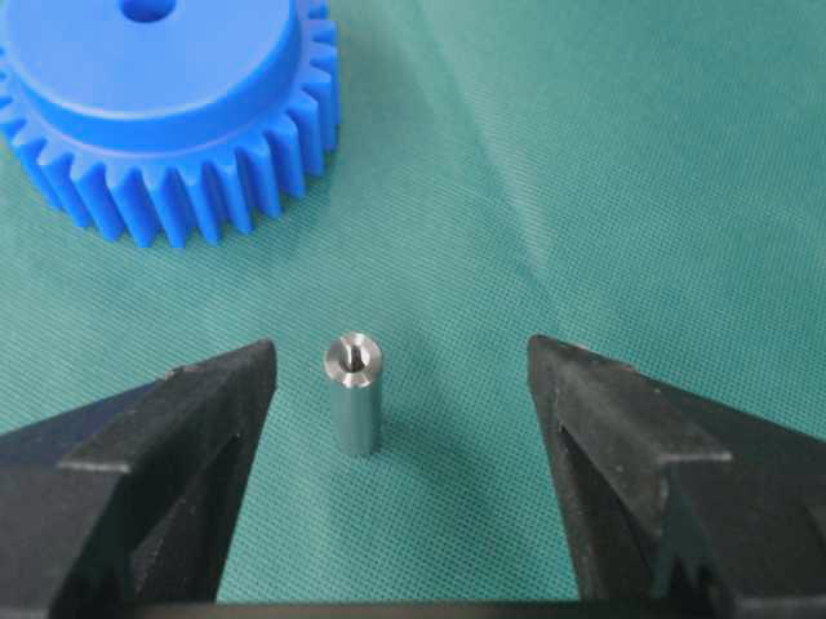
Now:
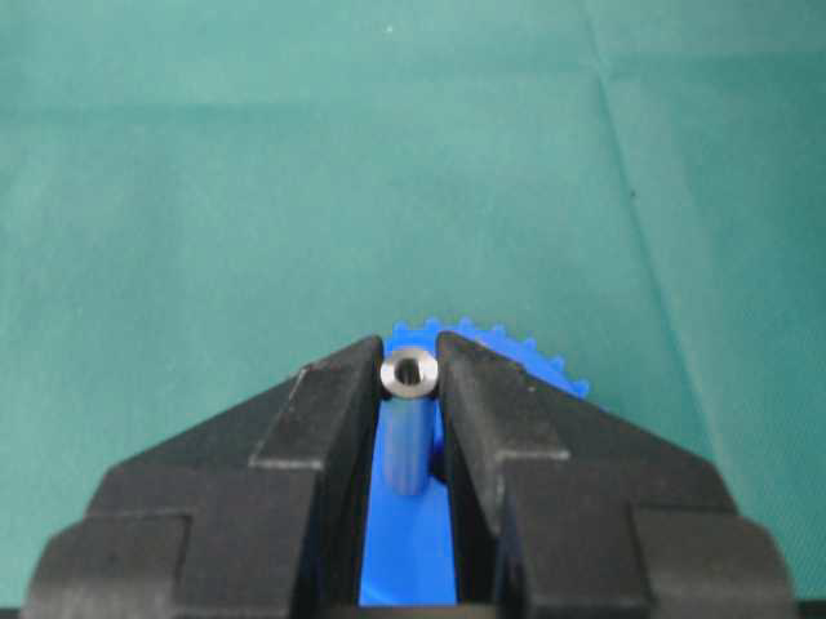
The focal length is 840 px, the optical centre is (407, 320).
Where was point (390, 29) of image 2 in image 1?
out of view
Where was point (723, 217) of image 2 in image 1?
out of view
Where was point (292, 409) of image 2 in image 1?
on the gripper
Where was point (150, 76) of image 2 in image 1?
out of view
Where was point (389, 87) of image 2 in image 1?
out of view
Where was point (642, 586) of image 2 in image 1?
on the gripper
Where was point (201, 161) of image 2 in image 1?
out of view
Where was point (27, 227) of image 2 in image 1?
out of view
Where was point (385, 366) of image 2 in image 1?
moved
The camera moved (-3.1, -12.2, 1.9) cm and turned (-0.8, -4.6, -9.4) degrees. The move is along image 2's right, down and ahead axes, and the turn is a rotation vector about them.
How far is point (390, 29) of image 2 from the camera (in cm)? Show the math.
Match in image 1: out of view, so can't triangulate
Depth by eye ≈ 29.2 cm
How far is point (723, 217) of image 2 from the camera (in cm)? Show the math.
Match in image 1: out of view, so can't triangulate
Depth by eye ≈ 26.1 cm
